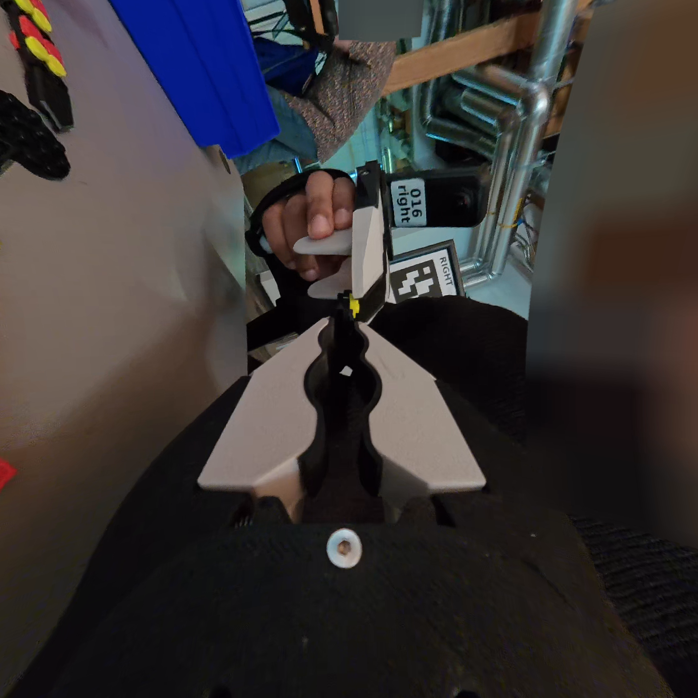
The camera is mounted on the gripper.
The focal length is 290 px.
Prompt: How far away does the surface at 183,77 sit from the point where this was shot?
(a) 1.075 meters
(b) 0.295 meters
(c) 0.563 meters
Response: b

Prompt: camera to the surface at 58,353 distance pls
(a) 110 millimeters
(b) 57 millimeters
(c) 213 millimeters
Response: a

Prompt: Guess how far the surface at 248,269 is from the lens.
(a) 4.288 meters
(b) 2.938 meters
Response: b

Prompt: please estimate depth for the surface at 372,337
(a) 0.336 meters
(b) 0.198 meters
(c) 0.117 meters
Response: c

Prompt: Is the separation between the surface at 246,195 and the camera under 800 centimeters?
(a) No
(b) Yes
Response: b

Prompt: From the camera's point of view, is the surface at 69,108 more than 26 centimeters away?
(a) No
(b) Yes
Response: a

